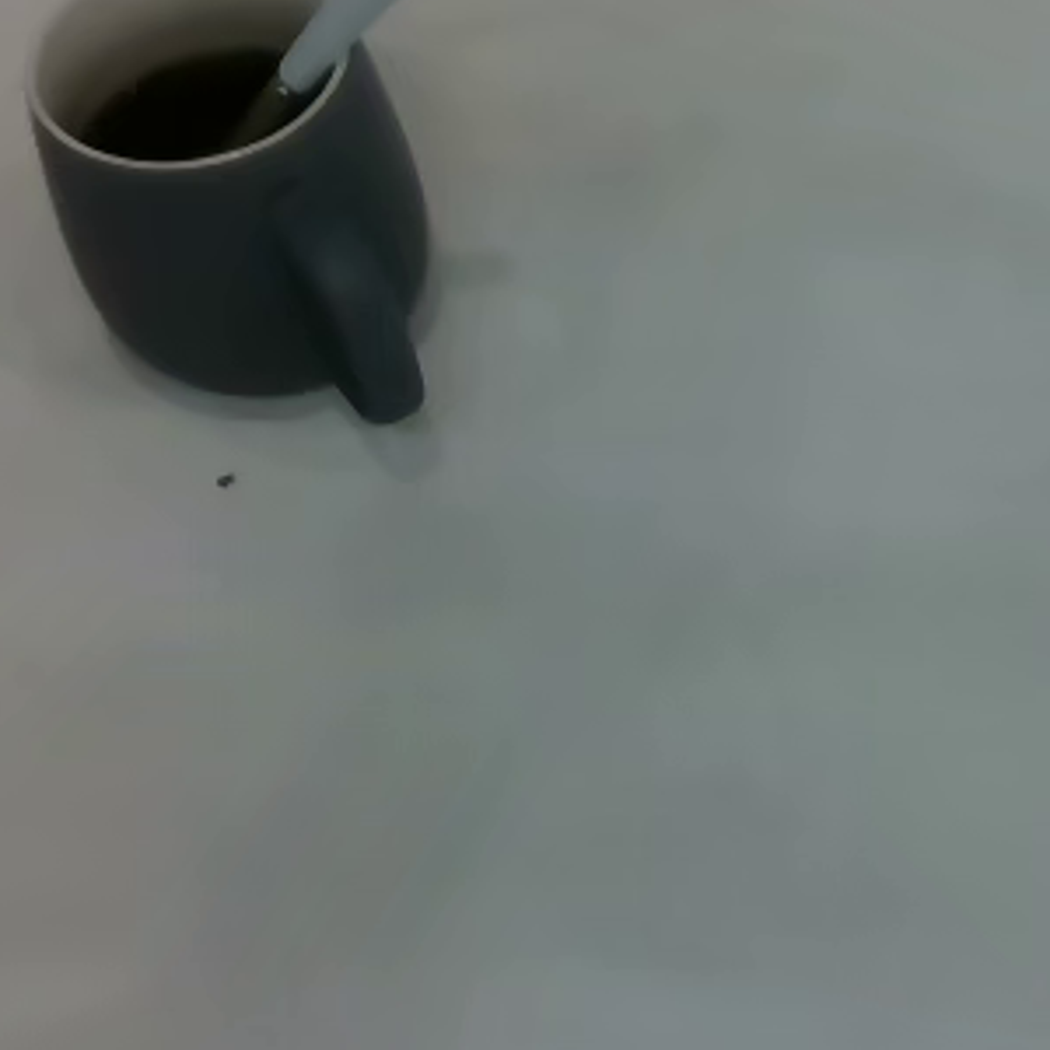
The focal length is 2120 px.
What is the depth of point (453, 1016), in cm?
50.1
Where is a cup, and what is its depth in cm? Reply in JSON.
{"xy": [260, 271], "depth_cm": 53.9}
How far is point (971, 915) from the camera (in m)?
0.517
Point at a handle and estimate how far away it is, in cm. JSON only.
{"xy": [362, 320], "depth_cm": 54.9}
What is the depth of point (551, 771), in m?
0.534
